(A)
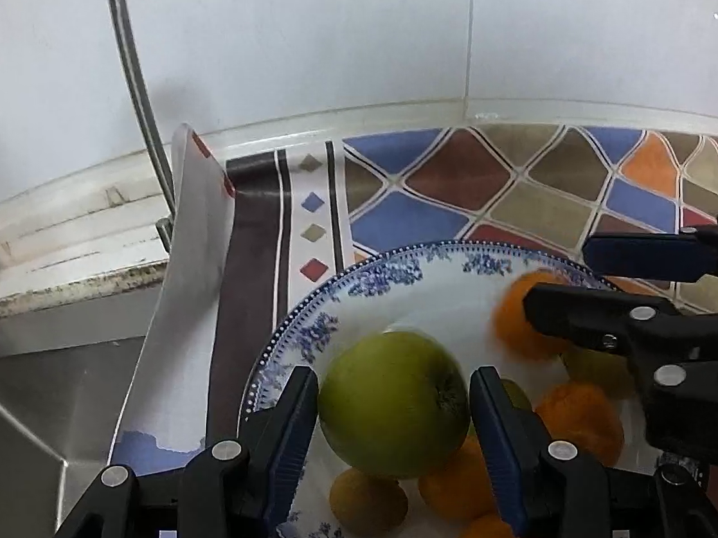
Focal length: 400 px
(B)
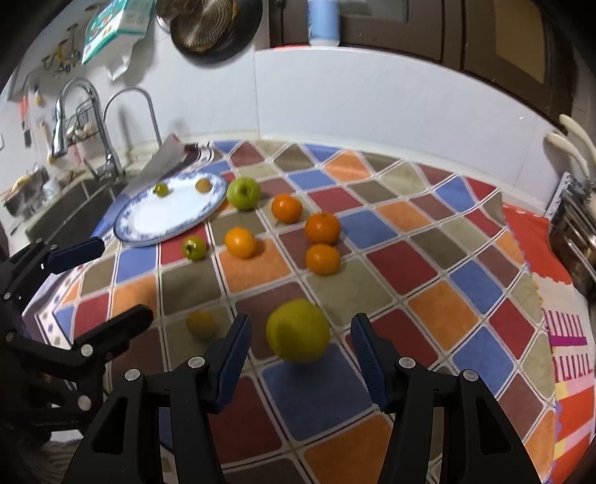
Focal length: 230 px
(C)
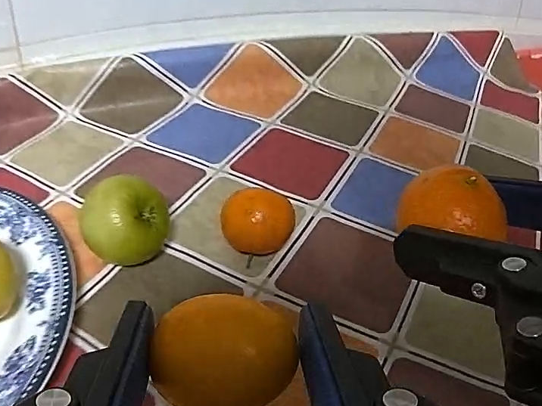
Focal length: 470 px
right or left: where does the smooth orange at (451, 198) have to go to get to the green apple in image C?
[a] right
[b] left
b
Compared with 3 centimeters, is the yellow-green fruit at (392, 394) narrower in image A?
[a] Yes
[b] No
b
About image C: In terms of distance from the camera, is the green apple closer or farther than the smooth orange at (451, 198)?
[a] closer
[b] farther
b
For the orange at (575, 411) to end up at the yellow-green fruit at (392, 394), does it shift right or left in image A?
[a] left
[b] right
a
